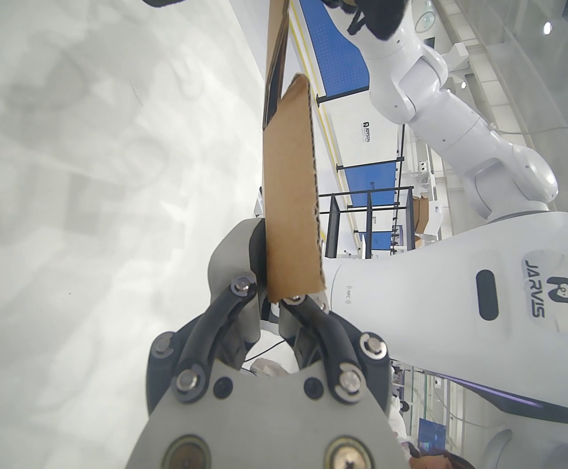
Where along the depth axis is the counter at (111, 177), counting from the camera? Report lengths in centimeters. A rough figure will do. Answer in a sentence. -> From the viewpoint of this photo, the counter at (111, 177) is 22 centimeters away.
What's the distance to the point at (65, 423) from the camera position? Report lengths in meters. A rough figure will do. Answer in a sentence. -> In this image, the depth of the point at (65, 423) is roughly 0.17 meters.
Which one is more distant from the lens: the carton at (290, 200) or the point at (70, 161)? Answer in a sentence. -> Out of the carton at (290, 200) and the point at (70, 161), the one further from the camera is the point at (70, 161).
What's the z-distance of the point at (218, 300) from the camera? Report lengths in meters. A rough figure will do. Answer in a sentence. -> The point at (218, 300) is at a depth of 0.08 meters.
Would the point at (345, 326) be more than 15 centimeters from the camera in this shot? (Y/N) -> N
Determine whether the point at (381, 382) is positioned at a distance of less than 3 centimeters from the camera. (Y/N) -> N
